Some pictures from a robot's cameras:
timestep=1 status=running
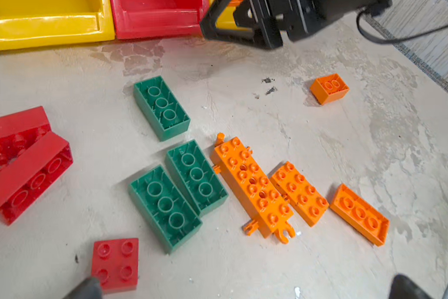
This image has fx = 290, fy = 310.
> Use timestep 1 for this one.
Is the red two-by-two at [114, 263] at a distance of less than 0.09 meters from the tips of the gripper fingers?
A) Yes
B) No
B
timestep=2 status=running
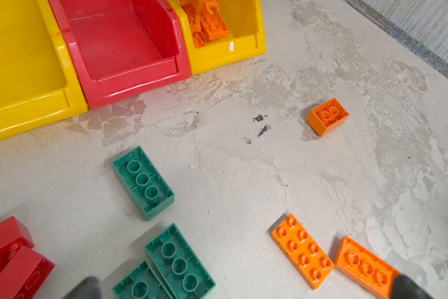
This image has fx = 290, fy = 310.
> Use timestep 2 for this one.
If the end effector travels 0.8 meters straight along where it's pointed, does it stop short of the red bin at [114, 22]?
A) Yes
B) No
B
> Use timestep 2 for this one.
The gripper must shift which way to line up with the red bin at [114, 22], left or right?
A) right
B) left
B
